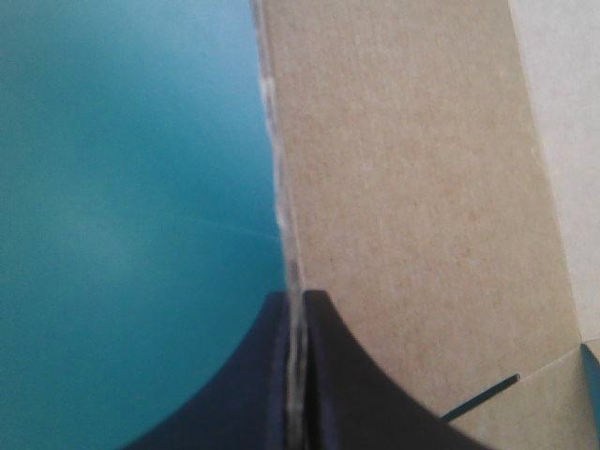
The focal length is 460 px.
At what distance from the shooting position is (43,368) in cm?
33.3

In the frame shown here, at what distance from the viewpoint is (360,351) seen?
87 millimetres

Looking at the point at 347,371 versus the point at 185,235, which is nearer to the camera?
the point at 347,371

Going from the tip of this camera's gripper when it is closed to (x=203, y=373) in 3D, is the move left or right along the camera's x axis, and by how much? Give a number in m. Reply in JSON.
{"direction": "left", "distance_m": 0.061}

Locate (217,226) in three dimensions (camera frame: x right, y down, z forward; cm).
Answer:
(-5.1, 1.6, 30.2)

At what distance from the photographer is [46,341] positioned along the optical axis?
0.329 metres

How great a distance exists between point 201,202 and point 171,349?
99mm

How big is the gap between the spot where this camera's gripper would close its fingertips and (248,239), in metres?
0.180

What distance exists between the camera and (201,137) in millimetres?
305

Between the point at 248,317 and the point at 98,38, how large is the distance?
215 mm

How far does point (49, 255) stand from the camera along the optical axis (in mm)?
328

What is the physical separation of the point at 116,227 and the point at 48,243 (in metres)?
0.054

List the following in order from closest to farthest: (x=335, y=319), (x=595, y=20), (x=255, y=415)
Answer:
(x=255, y=415) → (x=335, y=319) → (x=595, y=20)

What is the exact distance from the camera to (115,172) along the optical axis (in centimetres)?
31.8

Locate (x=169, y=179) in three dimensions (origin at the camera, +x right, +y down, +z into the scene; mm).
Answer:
(-85, -15, 310)

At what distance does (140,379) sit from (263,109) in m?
0.197

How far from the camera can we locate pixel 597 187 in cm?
25.5

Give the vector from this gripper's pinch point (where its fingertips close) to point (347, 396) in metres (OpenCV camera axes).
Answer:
(0.006, -0.002, -0.048)

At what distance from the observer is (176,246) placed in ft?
1.010

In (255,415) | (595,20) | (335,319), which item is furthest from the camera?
(595,20)

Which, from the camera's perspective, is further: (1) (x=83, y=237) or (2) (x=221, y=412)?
(1) (x=83, y=237)

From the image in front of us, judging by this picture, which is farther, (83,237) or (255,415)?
(83,237)

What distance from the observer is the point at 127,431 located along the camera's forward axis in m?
0.314

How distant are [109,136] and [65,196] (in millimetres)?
53

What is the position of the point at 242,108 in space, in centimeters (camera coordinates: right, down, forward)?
(-3.5, -6.0, 29.9)

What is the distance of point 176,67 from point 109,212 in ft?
0.355

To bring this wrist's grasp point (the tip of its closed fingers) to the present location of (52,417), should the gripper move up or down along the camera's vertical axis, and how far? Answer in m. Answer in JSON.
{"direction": "down", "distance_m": 0.122}
